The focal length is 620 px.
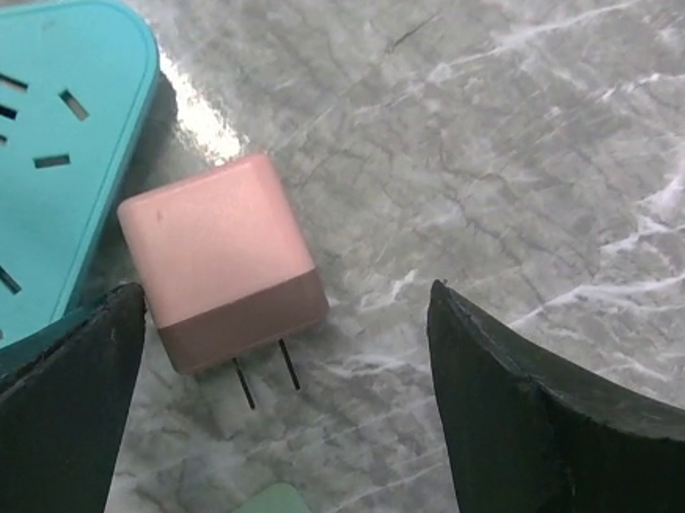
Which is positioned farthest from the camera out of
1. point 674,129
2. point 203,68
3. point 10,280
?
point 674,129

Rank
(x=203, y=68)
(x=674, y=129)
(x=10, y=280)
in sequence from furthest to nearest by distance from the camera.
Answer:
(x=674, y=129) > (x=203, y=68) > (x=10, y=280)

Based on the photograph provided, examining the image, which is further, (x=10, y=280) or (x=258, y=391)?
(x=258, y=391)

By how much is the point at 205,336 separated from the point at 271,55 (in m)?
0.08

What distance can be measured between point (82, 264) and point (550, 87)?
0.14m

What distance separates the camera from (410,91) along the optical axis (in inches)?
7.10

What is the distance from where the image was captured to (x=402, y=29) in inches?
7.07

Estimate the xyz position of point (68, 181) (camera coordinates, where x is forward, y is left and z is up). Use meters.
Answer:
(0.136, 0.062, 0.017)

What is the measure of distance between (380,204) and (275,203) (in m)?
0.04

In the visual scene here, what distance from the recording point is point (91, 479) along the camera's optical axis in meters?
0.12

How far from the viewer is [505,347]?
0.345 feet

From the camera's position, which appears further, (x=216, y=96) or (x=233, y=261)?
(x=216, y=96)

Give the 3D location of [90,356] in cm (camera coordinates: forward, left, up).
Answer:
(11.3, 4.7, -1.9)

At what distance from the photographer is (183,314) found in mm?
144

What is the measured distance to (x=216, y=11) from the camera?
17.0cm

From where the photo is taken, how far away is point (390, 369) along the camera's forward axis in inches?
7.13

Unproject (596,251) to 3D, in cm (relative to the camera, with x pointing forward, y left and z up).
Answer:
(19.1, -7.6, 0.2)

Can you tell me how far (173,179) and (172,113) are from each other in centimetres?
1.9

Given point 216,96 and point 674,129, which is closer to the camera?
point 216,96

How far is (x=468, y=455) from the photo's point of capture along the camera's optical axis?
0.11 metres

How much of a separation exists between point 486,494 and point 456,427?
0.065 ft

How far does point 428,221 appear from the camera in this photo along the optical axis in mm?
182

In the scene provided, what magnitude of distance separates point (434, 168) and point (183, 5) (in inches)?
3.38
